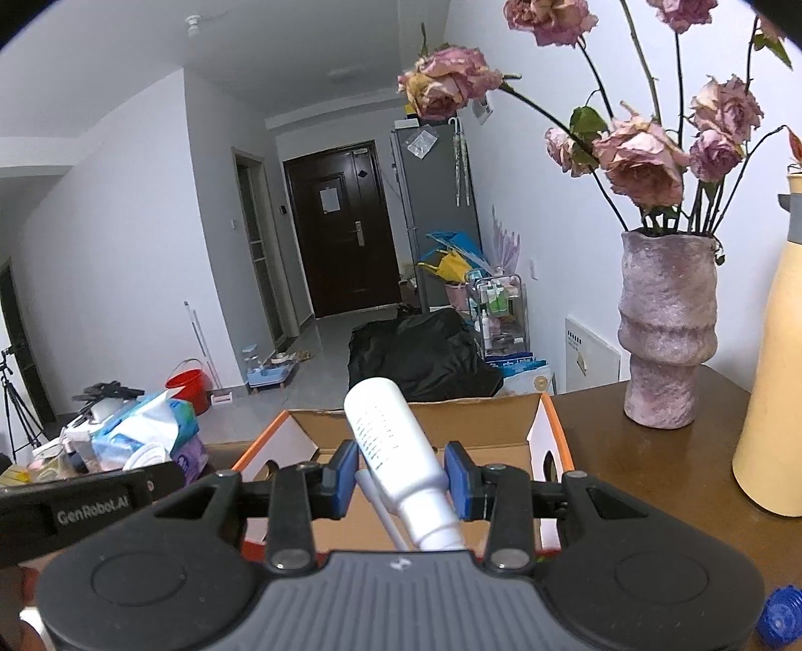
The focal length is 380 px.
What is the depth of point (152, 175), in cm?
209.1
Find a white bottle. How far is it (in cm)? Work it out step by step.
Position in the image: (391, 441)
Opposite edges: (376, 484), (434, 453)
Size in pixels = sqrt((434 - 376)**2 + (484 - 453)**2) = 66 px
True size ~ 2.3 cm
Depth = focal length * true size / size in pixels = 380 * 2.3 / 66 = 13.2 cm
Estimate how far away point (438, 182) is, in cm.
264.4
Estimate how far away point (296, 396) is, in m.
2.530
